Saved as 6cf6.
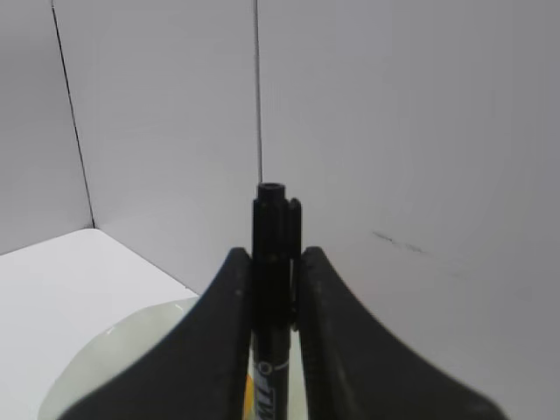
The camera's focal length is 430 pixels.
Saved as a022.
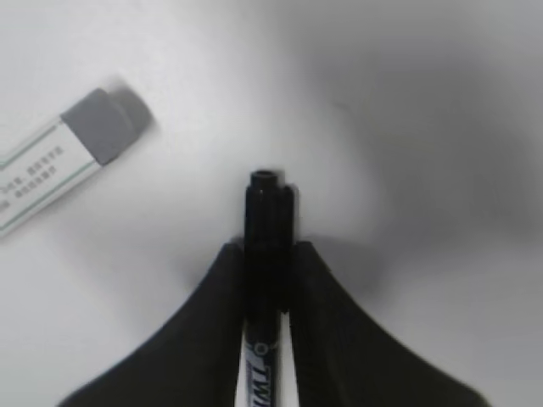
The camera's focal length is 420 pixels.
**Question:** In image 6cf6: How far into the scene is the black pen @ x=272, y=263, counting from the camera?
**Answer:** ~4.4 inches

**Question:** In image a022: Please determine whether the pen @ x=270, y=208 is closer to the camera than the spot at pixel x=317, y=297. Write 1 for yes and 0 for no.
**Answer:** 0

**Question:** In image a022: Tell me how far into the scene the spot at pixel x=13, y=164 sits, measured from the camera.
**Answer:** ~4.1 inches

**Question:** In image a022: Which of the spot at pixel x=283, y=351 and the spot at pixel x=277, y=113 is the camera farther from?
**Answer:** the spot at pixel x=283, y=351

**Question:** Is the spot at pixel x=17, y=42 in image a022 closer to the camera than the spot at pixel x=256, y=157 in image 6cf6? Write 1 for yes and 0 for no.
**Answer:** 1

